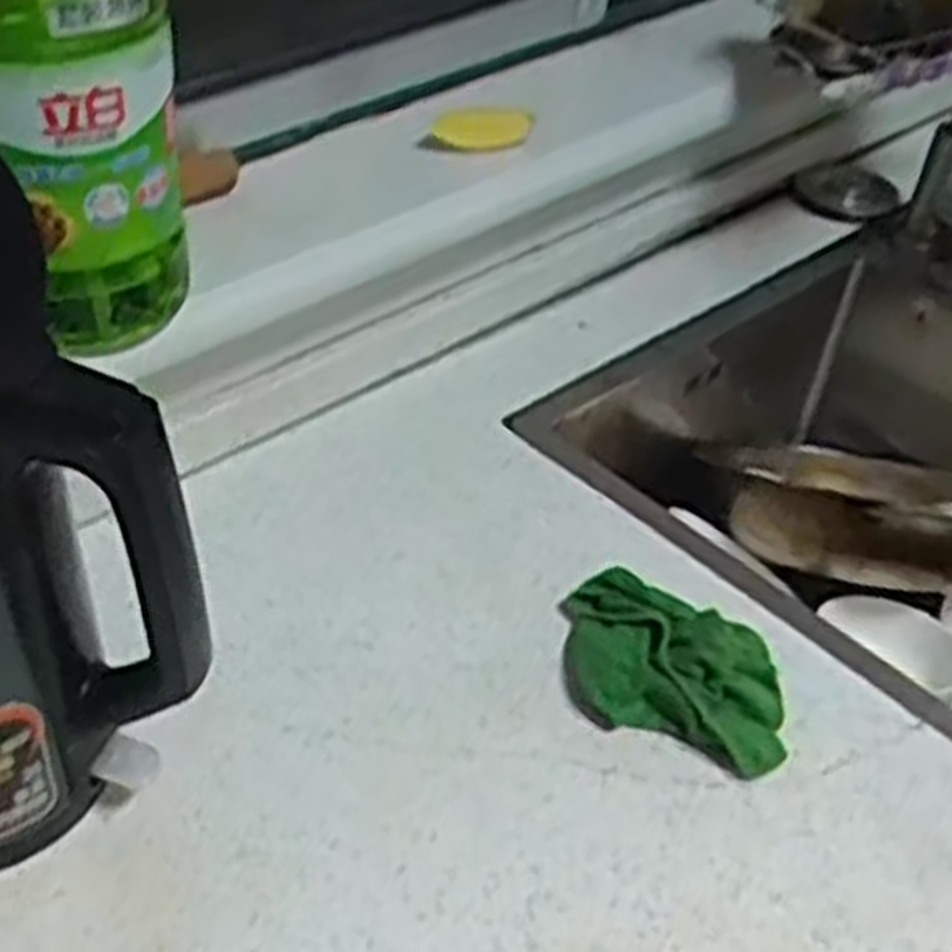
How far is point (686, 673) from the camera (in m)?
0.671
